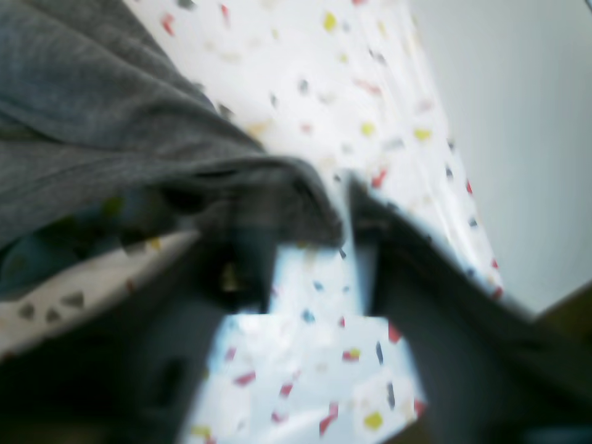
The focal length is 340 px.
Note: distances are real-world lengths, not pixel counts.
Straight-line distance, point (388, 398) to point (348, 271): 3.5 inches.
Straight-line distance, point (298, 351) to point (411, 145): 5.9 inches.
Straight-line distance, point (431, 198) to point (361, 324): 3.8 inches.
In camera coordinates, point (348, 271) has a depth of 8.4 inches.
